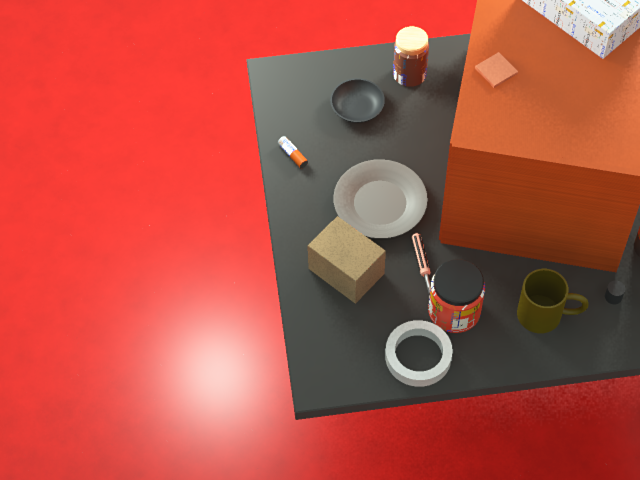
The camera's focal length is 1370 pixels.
The point at x=567, y=259 has a depth from the camera of 2.25 metres.
The box located at x=346, y=259 appears at a camera distance of 2.19 metres.
The distance from the camera to the bowl located at x=357, y=100 is 2.44 metres.
From the lens, the tile located at x=496, y=70 is about 2.12 metres away.
Going straight from the bowl located at x=357, y=100 to the box located at x=346, y=259 covers 0.38 metres.
